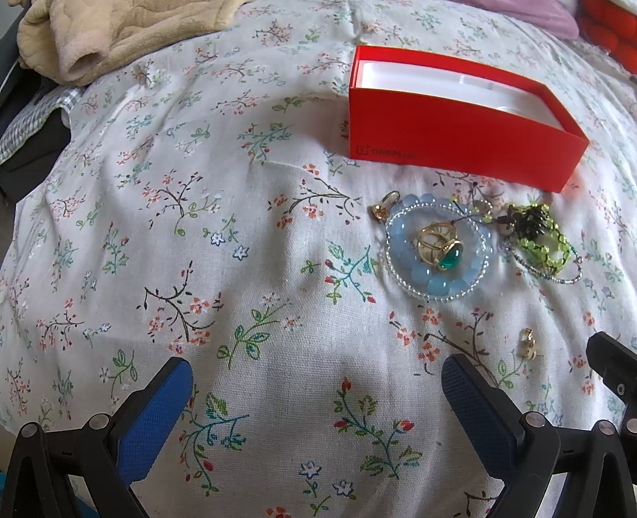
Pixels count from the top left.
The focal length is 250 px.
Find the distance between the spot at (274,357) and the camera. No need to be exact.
about 13 centimetres

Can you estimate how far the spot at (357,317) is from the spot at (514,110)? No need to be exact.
about 21 centimetres

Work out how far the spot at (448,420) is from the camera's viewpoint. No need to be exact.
about 11 centimetres

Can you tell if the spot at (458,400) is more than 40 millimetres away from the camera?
yes

